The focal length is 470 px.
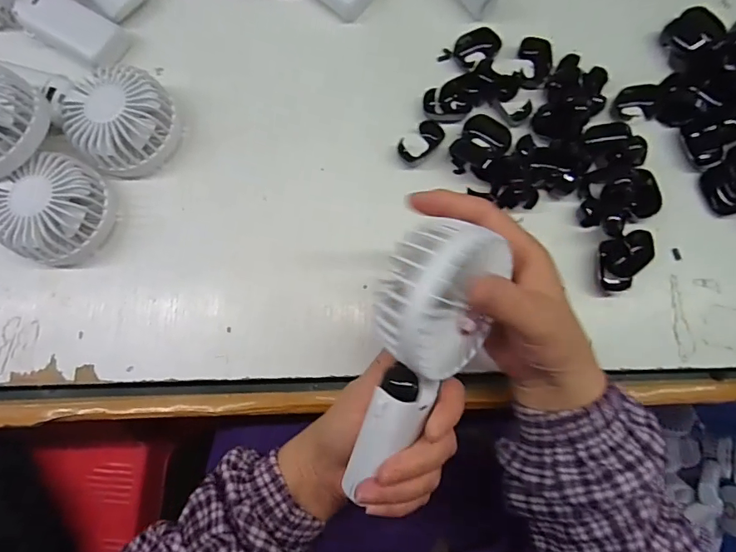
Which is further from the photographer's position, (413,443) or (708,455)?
(708,455)

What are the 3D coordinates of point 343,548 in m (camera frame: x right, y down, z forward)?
(-0.018, 0.202, 0.347)

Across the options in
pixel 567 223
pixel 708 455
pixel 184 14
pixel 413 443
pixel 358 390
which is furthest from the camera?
pixel 708 455

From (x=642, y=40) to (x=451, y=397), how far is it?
38.1cm

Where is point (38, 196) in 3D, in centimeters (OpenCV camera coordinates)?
(-25.1, -6.1, 35.6)

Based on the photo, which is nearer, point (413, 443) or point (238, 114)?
point (413, 443)

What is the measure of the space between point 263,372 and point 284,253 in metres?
0.101

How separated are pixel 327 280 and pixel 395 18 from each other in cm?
26.4

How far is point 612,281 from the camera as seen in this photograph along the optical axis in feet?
1.263

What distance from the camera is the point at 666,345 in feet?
1.256

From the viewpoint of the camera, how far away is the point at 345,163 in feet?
1.349

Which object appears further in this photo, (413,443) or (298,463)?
(298,463)

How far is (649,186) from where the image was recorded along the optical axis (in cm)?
39.0

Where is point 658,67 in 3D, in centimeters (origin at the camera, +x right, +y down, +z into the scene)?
(26.2, -18.8, 41.7)

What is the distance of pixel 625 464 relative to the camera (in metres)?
0.286

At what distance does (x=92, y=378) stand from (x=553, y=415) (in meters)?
0.351

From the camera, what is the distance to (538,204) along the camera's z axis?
0.403 meters

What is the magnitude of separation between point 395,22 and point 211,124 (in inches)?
7.88

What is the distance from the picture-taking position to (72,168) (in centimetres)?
37.6

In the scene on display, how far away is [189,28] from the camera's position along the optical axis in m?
0.437

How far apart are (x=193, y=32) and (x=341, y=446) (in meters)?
0.394

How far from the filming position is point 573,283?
0.398m

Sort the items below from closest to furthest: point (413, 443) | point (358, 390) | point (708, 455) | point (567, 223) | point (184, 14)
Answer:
point (413, 443)
point (358, 390)
point (567, 223)
point (184, 14)
point (708, 455)
